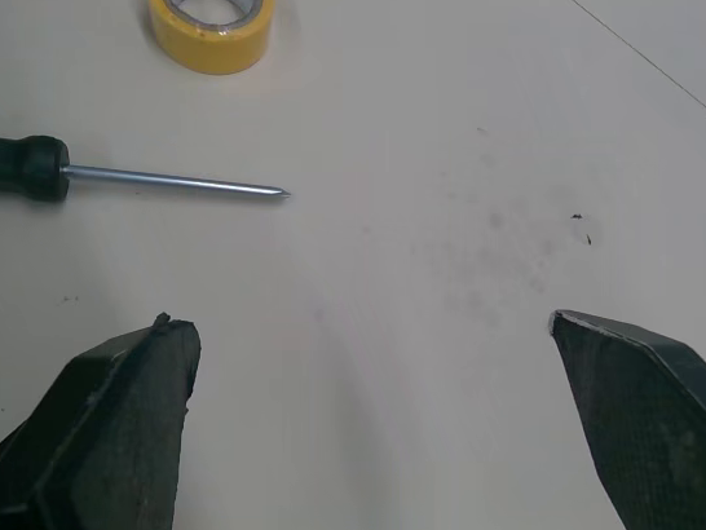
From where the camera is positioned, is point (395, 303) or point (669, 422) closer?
point (669, 422)

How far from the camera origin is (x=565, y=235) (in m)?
0.21

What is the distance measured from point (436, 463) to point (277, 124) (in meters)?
0.13

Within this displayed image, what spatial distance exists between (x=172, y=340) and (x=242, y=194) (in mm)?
93

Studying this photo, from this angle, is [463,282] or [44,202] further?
[463,282]

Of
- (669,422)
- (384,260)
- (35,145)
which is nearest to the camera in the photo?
(669,422)

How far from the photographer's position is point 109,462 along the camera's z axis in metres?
0.06

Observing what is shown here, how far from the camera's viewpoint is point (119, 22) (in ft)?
0.59

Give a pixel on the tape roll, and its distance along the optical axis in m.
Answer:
(207, 53), 0.181 m

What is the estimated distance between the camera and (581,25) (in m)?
0.25

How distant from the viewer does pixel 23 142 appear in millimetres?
149

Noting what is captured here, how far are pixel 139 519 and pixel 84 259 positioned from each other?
0.344 feet

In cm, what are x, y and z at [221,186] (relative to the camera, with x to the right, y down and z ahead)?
(-4.4, -2.6, 16.9)

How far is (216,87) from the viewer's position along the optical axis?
182mm

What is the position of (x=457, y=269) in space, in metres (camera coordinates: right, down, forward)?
(0.038, 0.002, 0.188)

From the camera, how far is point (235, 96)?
183mm

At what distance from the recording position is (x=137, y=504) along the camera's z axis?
2.63 inches

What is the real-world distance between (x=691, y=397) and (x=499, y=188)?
0.495 feet
